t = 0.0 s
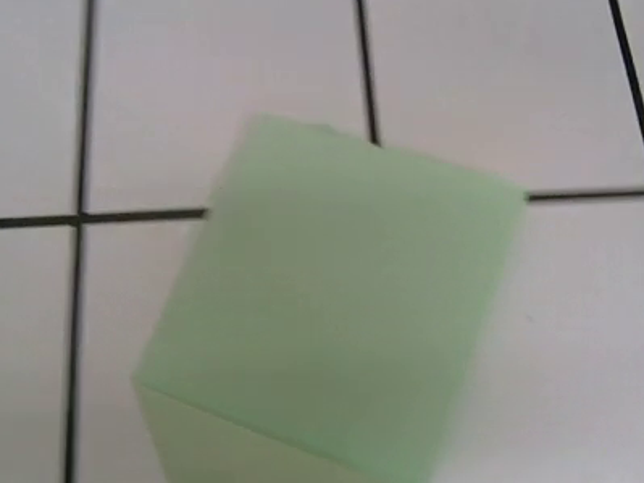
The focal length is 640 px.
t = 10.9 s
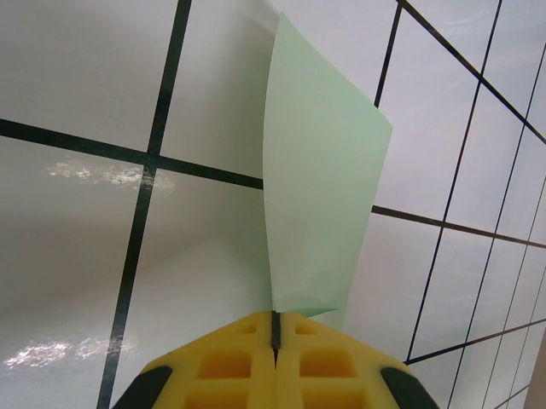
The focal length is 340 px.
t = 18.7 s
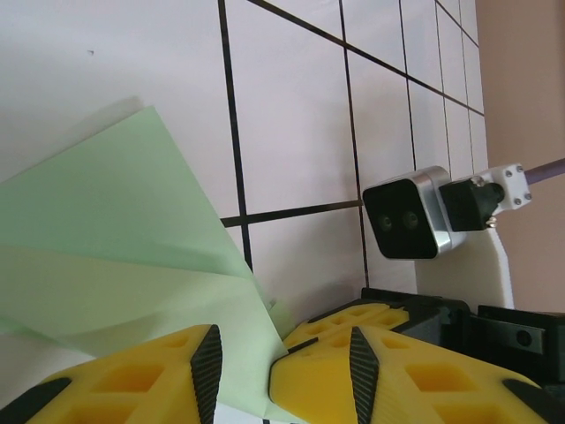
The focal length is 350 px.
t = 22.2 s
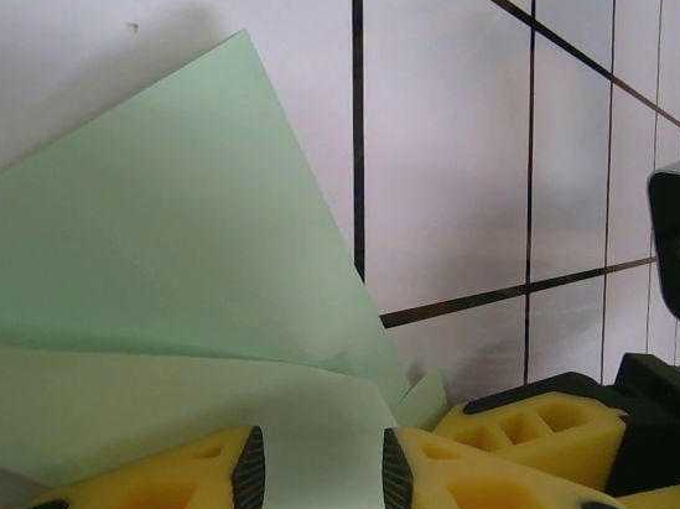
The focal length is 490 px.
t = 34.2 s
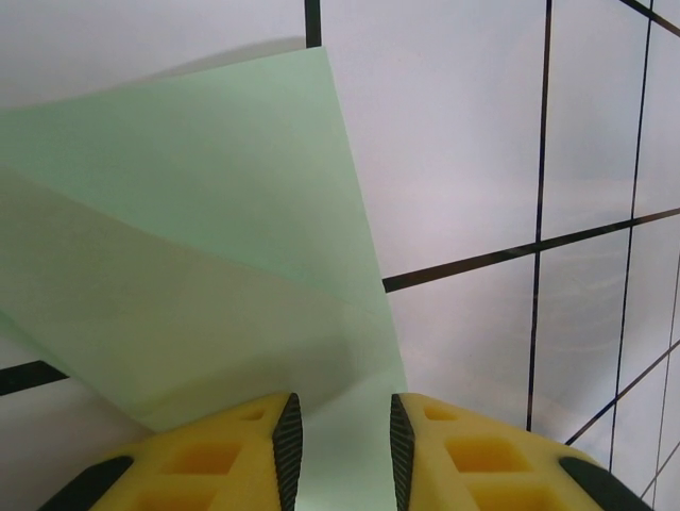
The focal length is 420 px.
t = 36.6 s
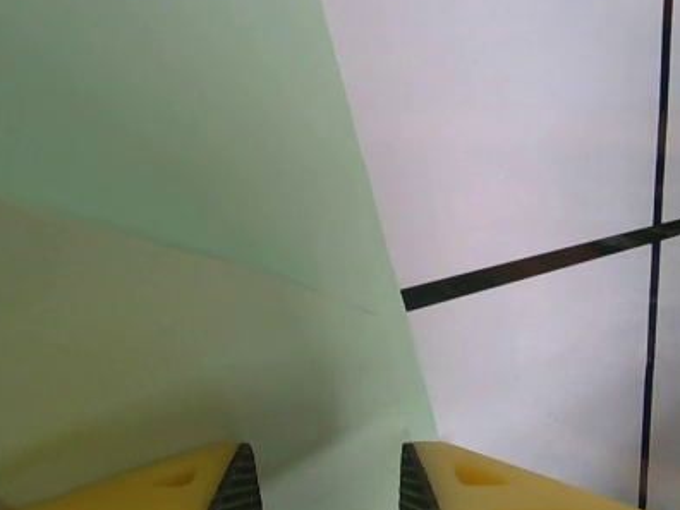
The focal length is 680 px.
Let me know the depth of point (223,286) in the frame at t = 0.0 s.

20.5 cm or so.

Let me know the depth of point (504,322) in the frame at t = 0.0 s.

The depth is 20.3 cm.

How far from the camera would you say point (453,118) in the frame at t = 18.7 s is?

39.0 cm from the camera.

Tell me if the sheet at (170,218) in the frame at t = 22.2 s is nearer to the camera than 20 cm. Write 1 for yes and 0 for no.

1

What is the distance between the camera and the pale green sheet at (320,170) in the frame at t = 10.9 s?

It's 14.8 cm away.

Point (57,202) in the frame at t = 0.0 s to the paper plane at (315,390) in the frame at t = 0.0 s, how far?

Just about 10.5 cm.

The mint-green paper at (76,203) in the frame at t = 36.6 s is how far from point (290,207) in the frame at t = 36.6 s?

Approximately 3.0 cm.

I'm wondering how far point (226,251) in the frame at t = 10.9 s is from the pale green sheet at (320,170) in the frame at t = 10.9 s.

They're about 5.5 cm apart.

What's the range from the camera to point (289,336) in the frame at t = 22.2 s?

Maybe 10.4 cm.

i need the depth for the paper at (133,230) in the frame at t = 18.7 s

About 11.3 cm.

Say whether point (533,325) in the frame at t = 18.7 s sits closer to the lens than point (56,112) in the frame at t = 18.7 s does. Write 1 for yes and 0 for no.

0

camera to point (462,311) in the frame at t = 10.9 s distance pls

28.0 cm.

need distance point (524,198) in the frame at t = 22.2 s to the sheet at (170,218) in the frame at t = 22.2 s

14.4 cm

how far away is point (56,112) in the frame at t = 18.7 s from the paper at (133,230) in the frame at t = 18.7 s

Approximately 4.0 cm.

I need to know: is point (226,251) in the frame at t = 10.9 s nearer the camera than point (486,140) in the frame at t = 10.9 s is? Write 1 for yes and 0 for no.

1

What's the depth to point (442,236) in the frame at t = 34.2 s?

Close to 12.2 cm.

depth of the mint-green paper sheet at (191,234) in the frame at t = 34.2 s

The depth is 7.7 cm.

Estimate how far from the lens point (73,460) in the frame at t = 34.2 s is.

About 6.9 cm.

